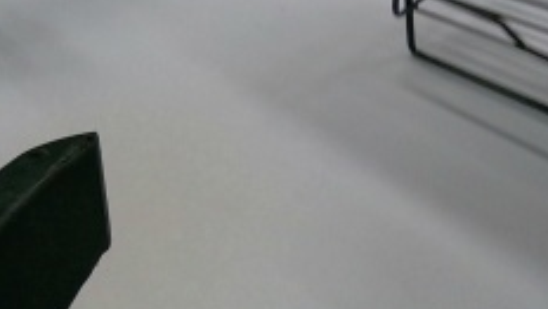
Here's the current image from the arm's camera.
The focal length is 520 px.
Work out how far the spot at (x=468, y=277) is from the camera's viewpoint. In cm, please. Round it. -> 20 cm
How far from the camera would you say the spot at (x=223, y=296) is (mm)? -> 218 mm
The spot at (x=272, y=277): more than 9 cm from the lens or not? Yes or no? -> yes
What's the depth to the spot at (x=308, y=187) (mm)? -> 244 mm
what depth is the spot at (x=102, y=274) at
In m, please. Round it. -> 0.24 m
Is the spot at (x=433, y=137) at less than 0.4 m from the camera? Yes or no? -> yes
